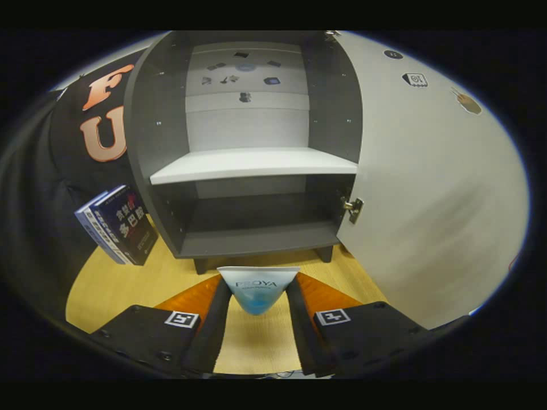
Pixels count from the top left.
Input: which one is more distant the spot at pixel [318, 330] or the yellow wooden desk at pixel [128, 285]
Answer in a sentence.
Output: The yellow wooden desk at pixel [128, 285] is further.
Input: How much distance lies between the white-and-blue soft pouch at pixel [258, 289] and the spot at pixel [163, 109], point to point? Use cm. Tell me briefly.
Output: Roughly 39.4 centimeters in a straight line.
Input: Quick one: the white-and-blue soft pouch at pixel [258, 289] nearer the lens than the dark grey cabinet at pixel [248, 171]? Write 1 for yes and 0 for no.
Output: 1
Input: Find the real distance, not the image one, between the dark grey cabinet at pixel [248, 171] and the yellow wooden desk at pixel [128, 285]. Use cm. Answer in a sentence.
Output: They're about 48.5 centimeters apart.
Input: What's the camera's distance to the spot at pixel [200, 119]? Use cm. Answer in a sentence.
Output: I'd estimate 45.5 centimeters.
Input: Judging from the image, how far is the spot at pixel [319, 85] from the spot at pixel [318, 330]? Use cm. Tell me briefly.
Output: Approximately 54.4 centimeters.
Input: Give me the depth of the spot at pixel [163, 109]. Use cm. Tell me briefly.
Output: Roughly 28.1 centimeters from the viewpoint.
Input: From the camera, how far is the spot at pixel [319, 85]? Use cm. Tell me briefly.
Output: Roughly 38.5 centimeters.
